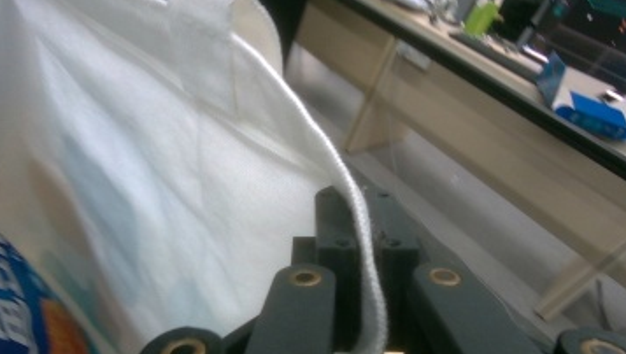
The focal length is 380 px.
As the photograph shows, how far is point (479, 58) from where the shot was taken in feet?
5.081

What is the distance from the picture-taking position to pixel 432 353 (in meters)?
0.063

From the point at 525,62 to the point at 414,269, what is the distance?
1.961 metres

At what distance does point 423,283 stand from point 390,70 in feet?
6.155

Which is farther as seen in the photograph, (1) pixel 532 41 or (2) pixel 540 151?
(1) pixel 532 41

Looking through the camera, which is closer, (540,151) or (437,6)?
(540,151)

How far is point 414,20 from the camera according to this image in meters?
1.649

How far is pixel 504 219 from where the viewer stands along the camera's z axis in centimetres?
206.9

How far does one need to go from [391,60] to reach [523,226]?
1.177 metres

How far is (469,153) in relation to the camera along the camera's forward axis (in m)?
1.630

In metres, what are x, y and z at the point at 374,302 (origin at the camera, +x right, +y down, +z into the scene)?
(0.013, 0.026, 0.078)

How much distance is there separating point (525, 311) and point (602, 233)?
0.460 m

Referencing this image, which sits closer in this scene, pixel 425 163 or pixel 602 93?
pixel 602 93

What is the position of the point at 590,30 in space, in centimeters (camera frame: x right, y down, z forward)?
(120.6, -63.7, 166.3)

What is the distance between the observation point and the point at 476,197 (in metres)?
2.161

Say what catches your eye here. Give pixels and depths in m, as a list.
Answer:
- blue box (591, 102): 1.266 m

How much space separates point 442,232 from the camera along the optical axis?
5.941 ft

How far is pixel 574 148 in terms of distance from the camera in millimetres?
1239
